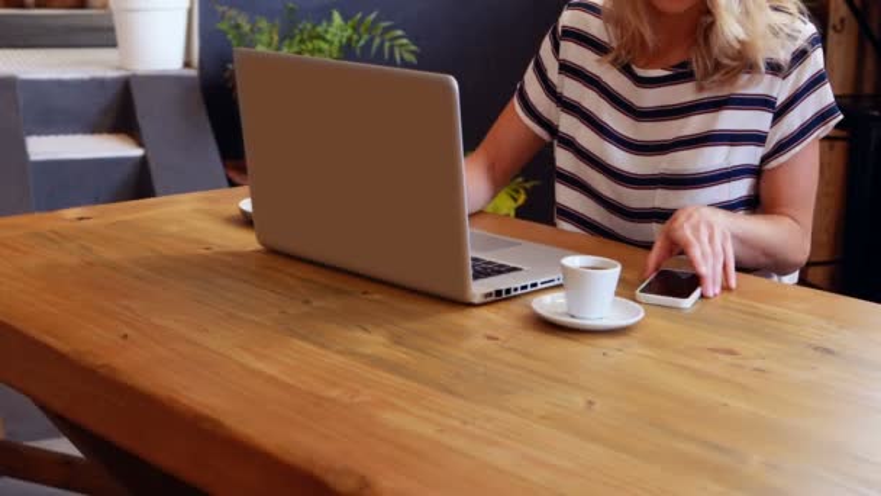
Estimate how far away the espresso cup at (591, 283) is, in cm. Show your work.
Opposite edges: (589, 255), (589, 319)
True span across the view ≈ 7.0 cm
Span in pixels = 319 - 255 = 64 px
Focal length ≈ 1220 px
Distance = focal length * true span / span in pixels = 1220 * 7.0 / 64 = 133.4 cm
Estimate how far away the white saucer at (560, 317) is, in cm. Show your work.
Opposite edges: (530, 306), (644, 315)
True span across the view ≈ 12.7 cm
Span in pixels = sqrt((644 - 530)^2 + (315 - 306)^2) = 114 px
Distance = focal length * true span / span in pixels = 1220 * 12.7 / 114 = 135.9 cm
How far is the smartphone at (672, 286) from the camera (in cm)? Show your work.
Opposite edges: (635, 291), (700, 297)
True span across the view ≈ 7.8 cm
Span in pixels = sqrt((700 - 635)^2 + (297 - 291)^2) = 65 px
Distance = focal length * true span / span in pixels = 1220 * 7.8 / 65 = 146.4 cm
